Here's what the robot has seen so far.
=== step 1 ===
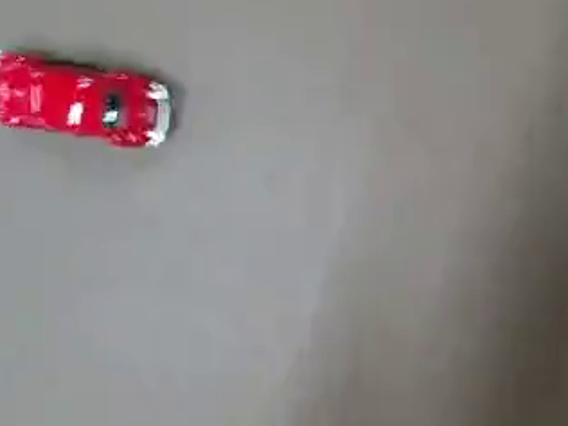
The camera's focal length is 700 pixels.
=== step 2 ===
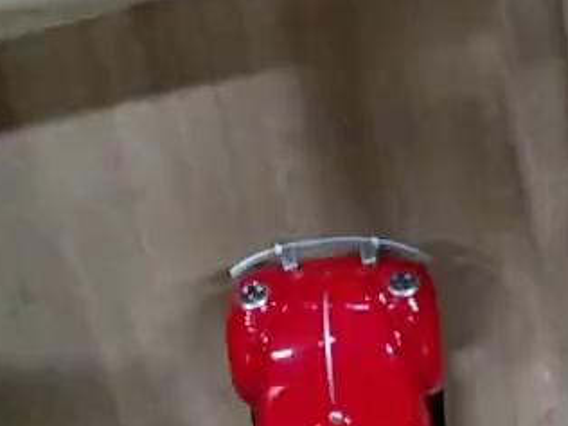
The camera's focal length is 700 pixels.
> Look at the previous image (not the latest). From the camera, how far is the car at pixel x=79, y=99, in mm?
Close to 429 mm.
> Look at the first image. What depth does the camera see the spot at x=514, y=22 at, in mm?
I'd estimate 404 mm.
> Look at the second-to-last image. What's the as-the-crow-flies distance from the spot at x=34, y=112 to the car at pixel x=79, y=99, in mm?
I get 30 mm.
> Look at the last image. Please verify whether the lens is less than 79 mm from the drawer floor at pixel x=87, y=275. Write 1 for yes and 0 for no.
0
